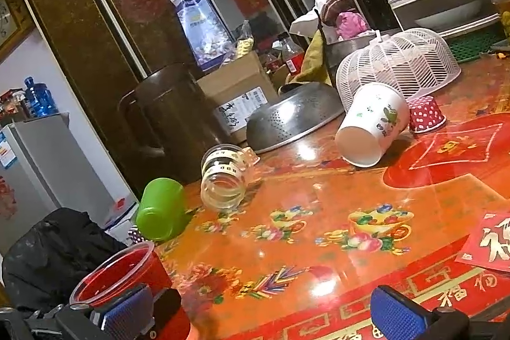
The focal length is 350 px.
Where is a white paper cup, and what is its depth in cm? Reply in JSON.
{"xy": [373, 123], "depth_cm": 31.8}
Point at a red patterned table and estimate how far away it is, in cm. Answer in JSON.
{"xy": [360, 228], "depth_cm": 26.1}
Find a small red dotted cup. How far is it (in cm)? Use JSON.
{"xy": [427, 113], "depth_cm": 34.0}
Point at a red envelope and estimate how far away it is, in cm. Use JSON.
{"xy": [503, 241], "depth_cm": 16.5}
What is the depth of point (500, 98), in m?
0.324
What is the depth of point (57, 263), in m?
1.069
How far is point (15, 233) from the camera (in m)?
1.346
